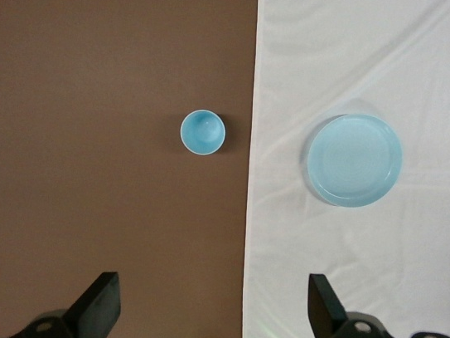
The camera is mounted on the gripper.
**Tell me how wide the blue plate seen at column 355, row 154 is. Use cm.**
About 18.4 cm across.

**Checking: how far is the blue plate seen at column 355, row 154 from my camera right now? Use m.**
The depth is 0.633 m.

